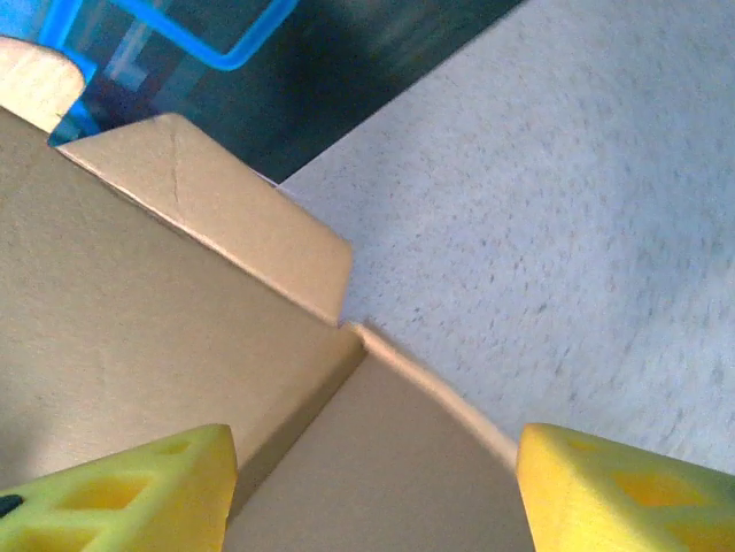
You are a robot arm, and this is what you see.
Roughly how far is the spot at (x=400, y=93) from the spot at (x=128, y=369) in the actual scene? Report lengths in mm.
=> About 413 mm
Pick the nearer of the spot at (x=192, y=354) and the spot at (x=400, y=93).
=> The spot at (x=192, y=354)
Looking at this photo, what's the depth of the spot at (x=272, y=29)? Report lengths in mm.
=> About 427 mm
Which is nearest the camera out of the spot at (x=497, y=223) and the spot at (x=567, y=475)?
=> The spot at (x=567, y=475)
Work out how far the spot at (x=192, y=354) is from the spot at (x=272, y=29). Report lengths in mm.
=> About 354 mm
